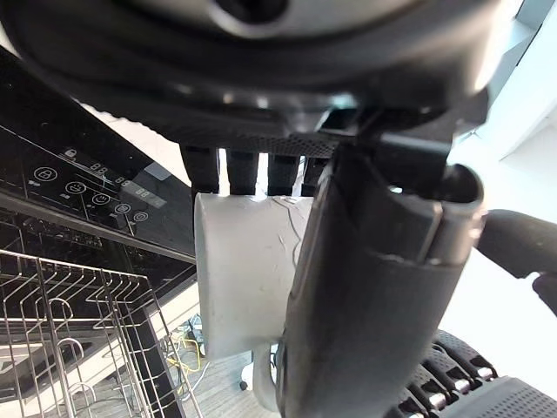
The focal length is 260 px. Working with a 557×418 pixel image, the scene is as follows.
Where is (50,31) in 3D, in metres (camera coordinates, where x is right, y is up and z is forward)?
(-0.039, 0.030, 0.042)

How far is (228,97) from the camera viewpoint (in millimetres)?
52

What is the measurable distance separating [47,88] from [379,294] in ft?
0.836

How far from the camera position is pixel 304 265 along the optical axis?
0.067 m

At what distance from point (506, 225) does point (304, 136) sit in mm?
112

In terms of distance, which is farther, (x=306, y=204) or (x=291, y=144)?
(x=306, y=204)

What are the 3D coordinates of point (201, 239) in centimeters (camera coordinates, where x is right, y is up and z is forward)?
(-3.6, -0.8, 10.7)

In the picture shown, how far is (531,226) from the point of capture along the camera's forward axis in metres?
0.114

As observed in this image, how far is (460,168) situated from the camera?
56mm

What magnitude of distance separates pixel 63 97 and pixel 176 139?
185 mm

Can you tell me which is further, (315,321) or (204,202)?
(204,202)

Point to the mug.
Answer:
(239, 270)

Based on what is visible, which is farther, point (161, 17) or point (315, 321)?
point (315, 321)

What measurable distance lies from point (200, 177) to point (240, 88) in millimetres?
76

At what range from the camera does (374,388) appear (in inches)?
2.58

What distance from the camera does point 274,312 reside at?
11.1cm

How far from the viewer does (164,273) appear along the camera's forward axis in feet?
1.676

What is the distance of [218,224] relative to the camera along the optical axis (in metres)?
0.105
